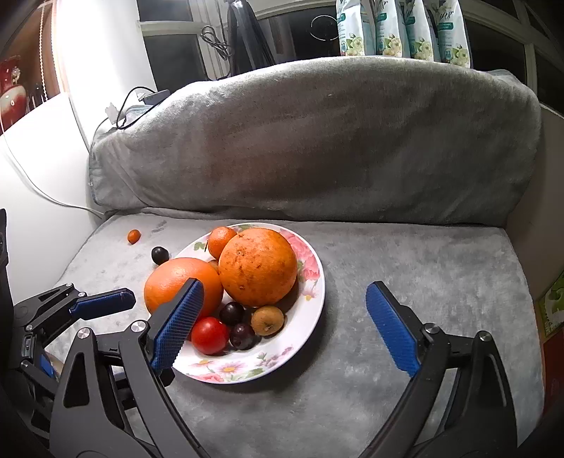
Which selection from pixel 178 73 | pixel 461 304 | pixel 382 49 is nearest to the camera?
pixel 461 304

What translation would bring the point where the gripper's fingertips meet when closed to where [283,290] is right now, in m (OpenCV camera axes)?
(-0.001, 0.020, 0.044)

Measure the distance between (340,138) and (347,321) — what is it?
176 mm

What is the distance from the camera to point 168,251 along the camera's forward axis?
0.29 m

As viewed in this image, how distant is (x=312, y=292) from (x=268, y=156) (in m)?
0.15

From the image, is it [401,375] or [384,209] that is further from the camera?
[384,209]

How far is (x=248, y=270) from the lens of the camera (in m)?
0.17

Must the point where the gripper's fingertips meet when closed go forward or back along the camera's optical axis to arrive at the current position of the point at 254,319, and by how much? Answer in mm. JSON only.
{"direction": "forward", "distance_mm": 36}

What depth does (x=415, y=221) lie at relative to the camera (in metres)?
0.23

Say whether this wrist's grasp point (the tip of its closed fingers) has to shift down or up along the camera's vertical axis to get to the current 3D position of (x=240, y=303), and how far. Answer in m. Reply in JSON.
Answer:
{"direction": "down", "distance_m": 0.036}

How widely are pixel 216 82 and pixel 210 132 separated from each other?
6.8 centimetres

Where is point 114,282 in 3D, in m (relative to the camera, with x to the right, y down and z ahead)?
(-0.275, 0.098, 0.265)

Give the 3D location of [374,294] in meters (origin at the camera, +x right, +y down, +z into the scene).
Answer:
(0.048, 0.038, 0.104)

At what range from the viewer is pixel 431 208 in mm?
214

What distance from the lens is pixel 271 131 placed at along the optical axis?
0.22 metres

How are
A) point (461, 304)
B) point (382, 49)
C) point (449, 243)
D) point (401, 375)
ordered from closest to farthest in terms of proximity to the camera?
point (401, 375), point (461, 304), point (449, 243), point (382, 49)

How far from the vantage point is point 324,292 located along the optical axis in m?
0.17

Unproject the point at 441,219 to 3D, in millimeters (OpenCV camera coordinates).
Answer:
(193, -3, 215)

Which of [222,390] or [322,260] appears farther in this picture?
[322,260]

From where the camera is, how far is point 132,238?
333 mm

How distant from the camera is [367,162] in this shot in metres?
0.21

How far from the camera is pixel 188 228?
0.33m

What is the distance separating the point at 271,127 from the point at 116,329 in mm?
316

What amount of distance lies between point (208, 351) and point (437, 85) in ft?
1.03

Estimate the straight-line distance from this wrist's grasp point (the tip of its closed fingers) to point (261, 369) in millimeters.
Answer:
69

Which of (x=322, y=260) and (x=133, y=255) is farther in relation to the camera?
(x=133, y=255)

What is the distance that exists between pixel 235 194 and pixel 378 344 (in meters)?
0.24
